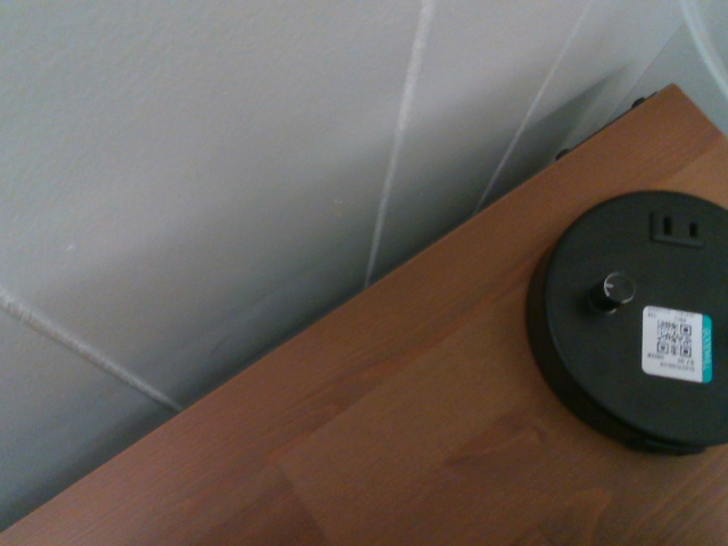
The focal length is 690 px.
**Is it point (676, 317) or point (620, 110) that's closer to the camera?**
point (676, 317)

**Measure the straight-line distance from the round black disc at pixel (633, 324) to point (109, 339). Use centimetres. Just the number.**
22.4

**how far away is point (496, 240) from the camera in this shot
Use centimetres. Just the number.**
34.8

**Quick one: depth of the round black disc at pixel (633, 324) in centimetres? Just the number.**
30.9

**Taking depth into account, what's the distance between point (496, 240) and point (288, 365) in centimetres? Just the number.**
12.1

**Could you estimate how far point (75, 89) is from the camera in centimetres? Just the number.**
16.2

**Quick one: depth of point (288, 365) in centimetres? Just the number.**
31.7

